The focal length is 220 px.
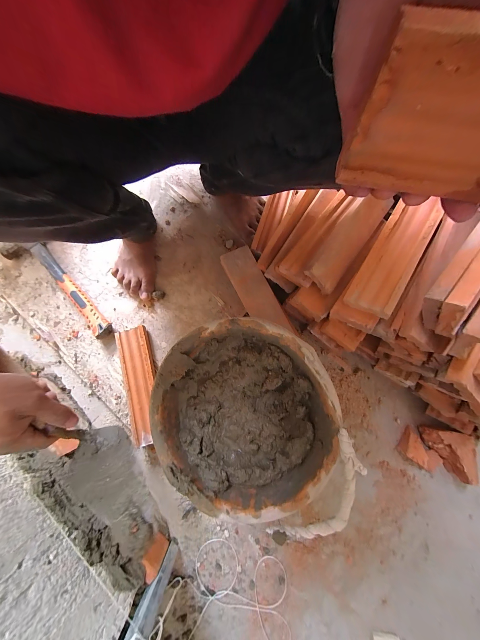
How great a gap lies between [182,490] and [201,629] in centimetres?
35.4

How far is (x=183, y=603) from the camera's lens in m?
0.38

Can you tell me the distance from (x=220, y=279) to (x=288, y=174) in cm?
26.7

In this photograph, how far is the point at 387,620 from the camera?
37.3 cm

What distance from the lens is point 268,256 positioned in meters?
0.42

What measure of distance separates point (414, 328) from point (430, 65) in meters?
0.27

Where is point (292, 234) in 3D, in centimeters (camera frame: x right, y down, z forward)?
(10.1, -16.5, 41.5)

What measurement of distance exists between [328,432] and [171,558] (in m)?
0.35

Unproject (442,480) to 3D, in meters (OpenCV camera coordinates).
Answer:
(0.387, 0.306, 0.412)

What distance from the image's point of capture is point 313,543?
39.4cm

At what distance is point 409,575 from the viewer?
0.38 metres

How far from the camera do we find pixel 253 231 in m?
0.49

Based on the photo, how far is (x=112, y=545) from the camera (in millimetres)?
322

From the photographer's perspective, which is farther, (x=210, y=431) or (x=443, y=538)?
(x=443, y=538)

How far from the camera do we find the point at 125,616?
29.1 cm

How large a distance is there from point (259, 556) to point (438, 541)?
0.33 m

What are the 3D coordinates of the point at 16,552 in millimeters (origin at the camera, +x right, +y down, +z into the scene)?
(-275, 286, 265)

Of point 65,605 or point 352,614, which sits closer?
point 65,605

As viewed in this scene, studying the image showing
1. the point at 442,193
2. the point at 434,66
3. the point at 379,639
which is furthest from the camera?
the point at 379,639

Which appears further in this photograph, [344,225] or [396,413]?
[396,413]

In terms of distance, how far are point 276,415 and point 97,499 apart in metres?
0.26

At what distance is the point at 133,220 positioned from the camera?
383 millimetres

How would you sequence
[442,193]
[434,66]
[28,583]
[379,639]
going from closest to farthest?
[434,66] < [442,193] < [28,583] < [379,639]
